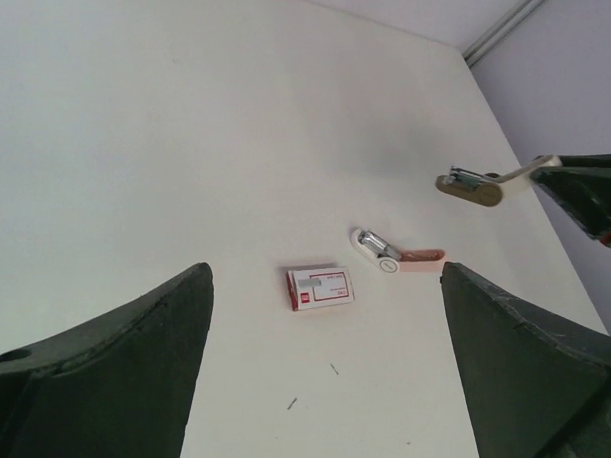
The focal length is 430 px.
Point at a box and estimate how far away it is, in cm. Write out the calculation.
Pixel: (319, 287)
Edge pixels: (317, 268), (323, 306)
Apparent size = √((323 - 317)² + (306 - 268)²) = 38 px
Physical size ≈ 3.9 cm
Distance from the camera = focal length × physical size / apparent size = 430 × 3.9 / 38 = 44.1 cm
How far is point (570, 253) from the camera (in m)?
0.84
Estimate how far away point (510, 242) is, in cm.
69.9
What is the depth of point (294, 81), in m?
0.57
